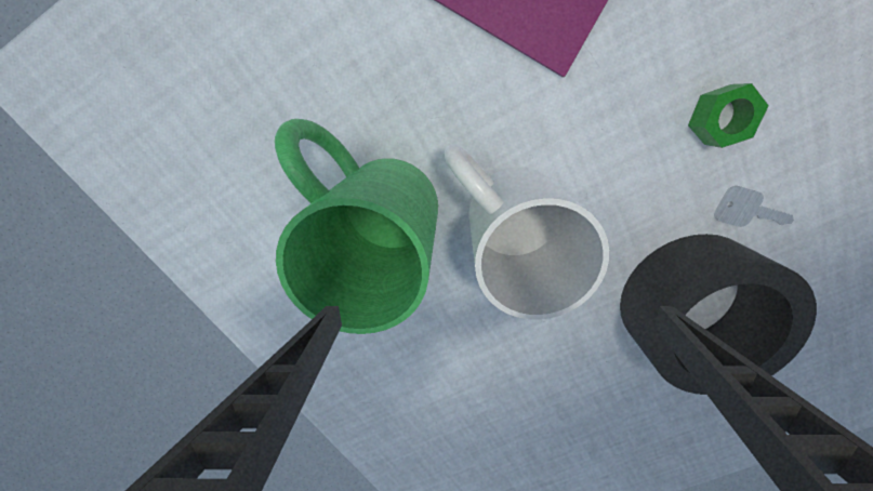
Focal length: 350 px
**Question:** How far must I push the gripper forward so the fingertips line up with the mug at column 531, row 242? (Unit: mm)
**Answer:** 145 mm

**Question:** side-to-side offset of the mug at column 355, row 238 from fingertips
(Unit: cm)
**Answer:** 8.3 cm to the left

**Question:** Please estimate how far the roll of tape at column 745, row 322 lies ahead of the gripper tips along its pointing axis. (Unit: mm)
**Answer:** 132 mm

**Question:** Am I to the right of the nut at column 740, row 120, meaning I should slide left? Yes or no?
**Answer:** no

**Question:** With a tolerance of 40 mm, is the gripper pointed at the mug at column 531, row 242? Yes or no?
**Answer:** no

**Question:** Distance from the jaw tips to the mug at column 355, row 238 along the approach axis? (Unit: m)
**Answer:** 0.132 m

